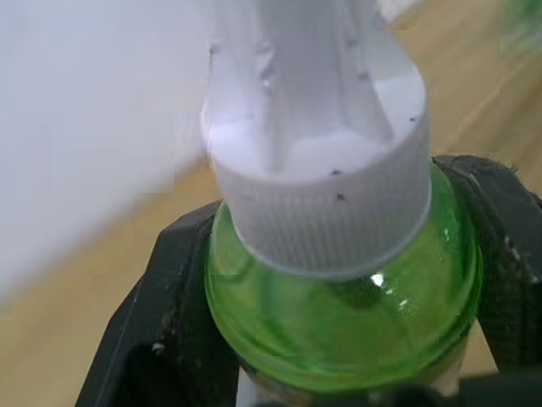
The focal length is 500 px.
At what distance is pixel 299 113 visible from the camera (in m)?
0.06

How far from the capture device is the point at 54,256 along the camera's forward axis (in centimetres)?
21.9

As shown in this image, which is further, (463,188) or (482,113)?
(482,113)

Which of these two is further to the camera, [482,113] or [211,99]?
[482,113]

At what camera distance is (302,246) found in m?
0.06

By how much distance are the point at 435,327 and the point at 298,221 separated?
0.03 meters

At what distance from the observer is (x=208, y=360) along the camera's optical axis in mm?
72

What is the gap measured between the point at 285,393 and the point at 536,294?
37 millimetres

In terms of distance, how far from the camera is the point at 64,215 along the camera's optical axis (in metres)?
0.21

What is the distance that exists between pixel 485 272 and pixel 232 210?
0.04 metres

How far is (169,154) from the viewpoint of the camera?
9.36 inches

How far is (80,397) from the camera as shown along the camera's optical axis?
0.06 meters

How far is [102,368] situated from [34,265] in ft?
0.55

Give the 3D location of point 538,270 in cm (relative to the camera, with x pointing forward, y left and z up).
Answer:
(6.2, -3.4, -0.8)

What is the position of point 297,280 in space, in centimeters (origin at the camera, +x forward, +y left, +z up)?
(6.8, -0.4, -1.0)

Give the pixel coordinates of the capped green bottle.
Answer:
(337, 251)

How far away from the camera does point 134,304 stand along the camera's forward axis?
0.07 metres

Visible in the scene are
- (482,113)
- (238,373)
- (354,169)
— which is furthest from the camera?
(482,113)
